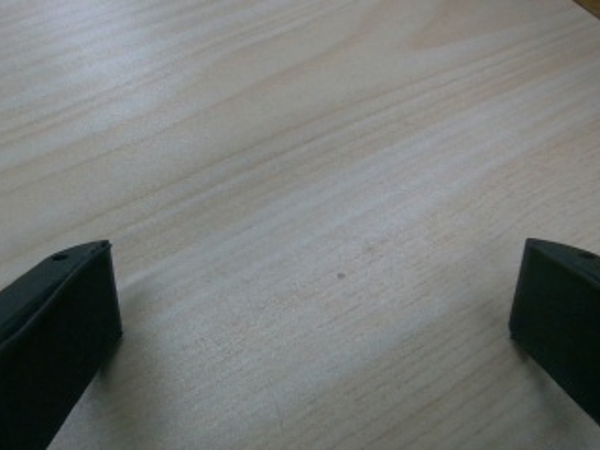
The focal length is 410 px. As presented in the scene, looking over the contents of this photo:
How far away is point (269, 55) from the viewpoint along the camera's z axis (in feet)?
0.463

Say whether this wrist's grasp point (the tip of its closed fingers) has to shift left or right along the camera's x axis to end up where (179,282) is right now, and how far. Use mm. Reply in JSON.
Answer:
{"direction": "left", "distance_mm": 36}

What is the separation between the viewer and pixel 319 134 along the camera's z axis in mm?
127

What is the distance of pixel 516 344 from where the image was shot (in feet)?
0.330

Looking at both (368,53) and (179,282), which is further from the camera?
(368,53)

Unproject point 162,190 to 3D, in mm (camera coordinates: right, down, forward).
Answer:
(-40, -10, 115)

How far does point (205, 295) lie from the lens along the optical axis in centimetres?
10.2

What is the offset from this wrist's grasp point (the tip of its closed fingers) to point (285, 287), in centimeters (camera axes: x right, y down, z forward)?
(-0.8, 0.9, -0.9)

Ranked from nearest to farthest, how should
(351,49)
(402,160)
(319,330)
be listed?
(319,330) → (402,160) → (351,49)

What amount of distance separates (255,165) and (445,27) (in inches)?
3.64

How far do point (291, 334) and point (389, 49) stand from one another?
10.5 cm

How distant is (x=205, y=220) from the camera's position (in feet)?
0.366

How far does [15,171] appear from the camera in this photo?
115mm

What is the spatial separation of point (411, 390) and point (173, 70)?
12.1cm

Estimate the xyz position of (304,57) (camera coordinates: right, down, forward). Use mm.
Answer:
(2, -58, 142)

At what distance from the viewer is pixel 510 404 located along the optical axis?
0.096m

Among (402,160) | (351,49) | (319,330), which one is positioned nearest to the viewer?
(319,330)

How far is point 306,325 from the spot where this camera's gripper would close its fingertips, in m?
0.022

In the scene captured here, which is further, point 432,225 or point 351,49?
point 351,49

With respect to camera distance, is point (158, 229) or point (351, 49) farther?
point (351, 49)

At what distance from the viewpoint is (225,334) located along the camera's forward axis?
0.323 feet

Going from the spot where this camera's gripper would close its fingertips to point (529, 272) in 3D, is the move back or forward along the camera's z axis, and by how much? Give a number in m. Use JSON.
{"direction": "back", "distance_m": 0.035}

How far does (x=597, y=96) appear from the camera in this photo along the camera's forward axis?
0.461 ft

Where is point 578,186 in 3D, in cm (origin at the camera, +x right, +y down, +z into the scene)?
(8.3, -1.1, 12.4)

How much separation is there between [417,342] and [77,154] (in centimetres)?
10.9

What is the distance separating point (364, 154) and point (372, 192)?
13mm

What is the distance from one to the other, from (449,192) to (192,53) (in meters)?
0.097
